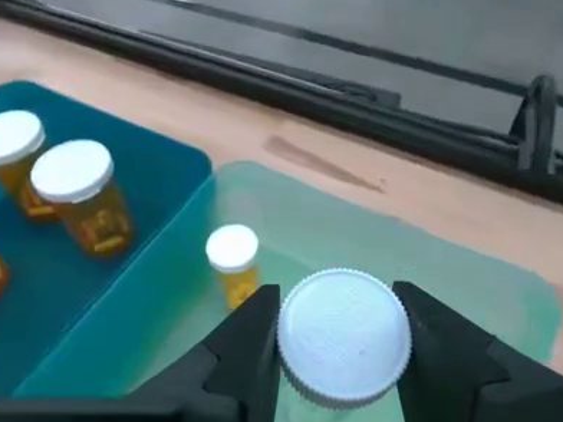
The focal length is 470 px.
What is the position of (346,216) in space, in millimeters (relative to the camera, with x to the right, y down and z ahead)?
(36, 3, 252)

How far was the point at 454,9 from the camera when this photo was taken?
2246 mm

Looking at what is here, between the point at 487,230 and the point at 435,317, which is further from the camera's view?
the point at 487,230

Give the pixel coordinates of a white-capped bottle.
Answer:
[342, 335]

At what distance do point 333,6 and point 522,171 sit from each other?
7.196 feet

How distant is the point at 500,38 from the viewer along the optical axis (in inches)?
81.78

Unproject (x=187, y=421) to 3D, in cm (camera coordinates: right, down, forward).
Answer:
(-0.8, 1.9, 4.1)

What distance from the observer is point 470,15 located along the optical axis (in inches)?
86.82

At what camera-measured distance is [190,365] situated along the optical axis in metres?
0.066

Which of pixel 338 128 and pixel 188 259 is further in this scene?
pixel 338 128

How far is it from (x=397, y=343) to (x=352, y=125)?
12.43 inches

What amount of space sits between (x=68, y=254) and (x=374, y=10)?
2.262m

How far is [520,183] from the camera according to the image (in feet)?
1.103

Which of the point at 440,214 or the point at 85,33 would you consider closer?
the point at 440,214

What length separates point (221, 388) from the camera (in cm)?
6.0

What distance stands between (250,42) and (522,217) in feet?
6.476

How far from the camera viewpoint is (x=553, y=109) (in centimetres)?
33.5

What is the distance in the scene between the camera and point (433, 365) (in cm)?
7.5
